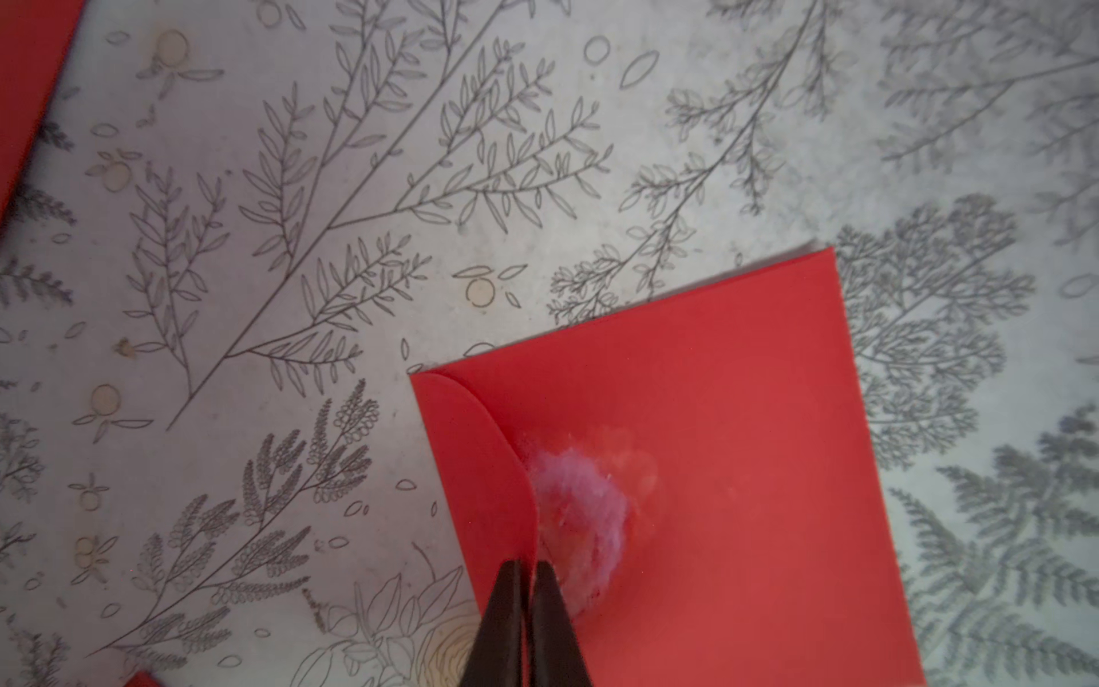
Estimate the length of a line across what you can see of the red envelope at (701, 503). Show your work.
Physical span ≈ 11.1 cm
Endpoints: (463, 554), (874, 467)
Span in pixels = √((874 − 463)² + (554 − 467)²) = 420 px
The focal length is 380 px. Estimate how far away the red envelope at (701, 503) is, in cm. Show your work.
Depth = focal length × physical span ÷ span in pixels = 380 × 11.1 ÷ 420 = 10.0 cm
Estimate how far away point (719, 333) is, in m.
0.098
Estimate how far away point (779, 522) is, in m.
0.102
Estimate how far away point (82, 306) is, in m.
0.101
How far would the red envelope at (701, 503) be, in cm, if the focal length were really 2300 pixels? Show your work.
Depth = focal length × physical span ÷ span in pixels = 2300 × 11.1 ÷ 420 = 60.8 cm
